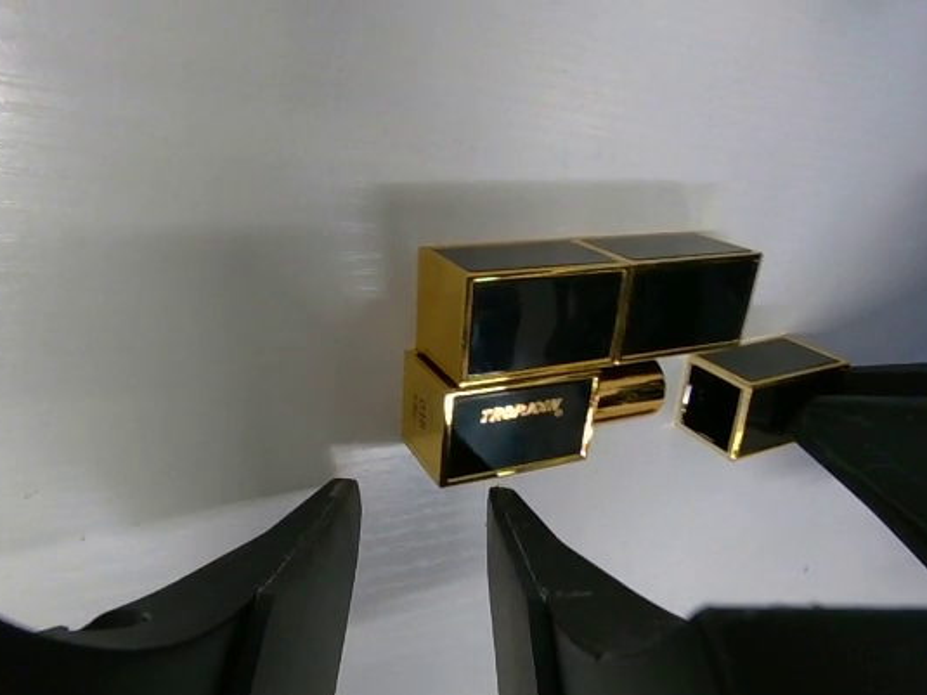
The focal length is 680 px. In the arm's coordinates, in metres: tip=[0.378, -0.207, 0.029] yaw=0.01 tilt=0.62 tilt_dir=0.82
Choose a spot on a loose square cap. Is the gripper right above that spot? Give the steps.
Loose square cap: at (752, 390)
Spot straight below the gripper: (393, 470)
Gap right in the image ~ 0.088 m
Gap up in the image ~ 0.014 m
Image right, in the arm's axes = (cos(yaw), sin(yaw)) = (cos(0.01), sin(0.01)) = (1.000, 0.010)
Image up, in the arm's axes = (-sin(yaw), cos(yaw)) = (-0.010, 1.000)
Move = gap right * image right + gap up * image up = 0.088 * (1.000, 0.010) + 0.014 * (-0.010, 1.000) = (0.088, 0.015) m
Target = tip + move = (0.378, -0.207) + (0.088, 0.015) = (0.466, -0.192) m
Distance to move = sqrt(0.088**2 + 0.015**2) = 0.089 m
Lined up (within 0.02 m)? 0.089 >= 0.02, so no
